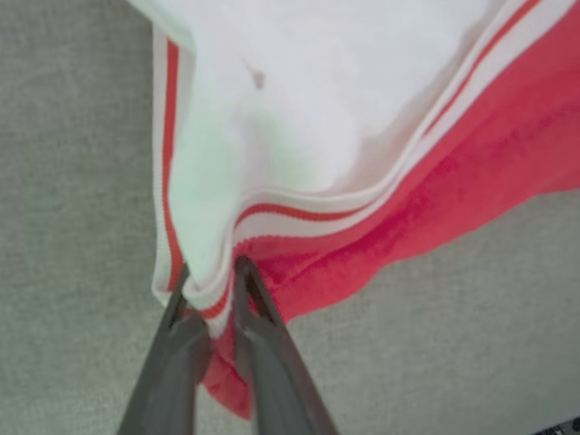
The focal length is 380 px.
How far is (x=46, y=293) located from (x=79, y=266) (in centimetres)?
1.7

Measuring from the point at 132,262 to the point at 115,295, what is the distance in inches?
0.59

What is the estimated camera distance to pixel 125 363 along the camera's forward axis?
14.9 centimetres

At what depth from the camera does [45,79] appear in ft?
0.422

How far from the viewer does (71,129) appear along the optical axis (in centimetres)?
13.2

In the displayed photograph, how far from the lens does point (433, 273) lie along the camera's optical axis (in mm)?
178

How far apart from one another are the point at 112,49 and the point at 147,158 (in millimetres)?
43

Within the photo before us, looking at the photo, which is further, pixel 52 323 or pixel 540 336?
pixel 540 336

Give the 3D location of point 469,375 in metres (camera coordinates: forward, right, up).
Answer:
(0.193, 0.082, -0.073)

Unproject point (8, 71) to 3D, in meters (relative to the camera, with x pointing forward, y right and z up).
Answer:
(0.126, -0.104, 0.055)

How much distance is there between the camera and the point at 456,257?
180 millimetres

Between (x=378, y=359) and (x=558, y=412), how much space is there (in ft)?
0.355

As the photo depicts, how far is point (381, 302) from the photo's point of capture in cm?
17.3

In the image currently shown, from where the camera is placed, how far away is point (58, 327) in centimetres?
13.9

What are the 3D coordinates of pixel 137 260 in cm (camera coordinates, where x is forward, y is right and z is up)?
(14.3, -5.9, -1.7)

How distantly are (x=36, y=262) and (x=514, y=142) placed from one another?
191mm

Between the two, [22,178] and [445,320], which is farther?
[445,320]

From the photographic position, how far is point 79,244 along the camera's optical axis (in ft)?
0.449

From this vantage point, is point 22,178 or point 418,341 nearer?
point 22,178

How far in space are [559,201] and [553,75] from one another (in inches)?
2.32

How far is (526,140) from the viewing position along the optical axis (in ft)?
0.540
